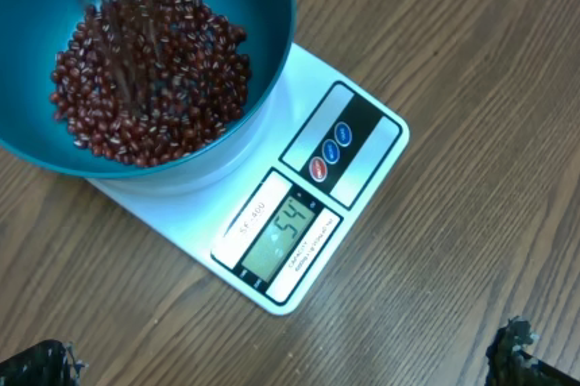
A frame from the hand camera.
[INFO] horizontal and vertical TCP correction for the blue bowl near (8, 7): 5.9in left, 2.7in up
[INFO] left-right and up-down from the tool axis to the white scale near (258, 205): 0.6in left, 1.7in down
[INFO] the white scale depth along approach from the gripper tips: 6.8in
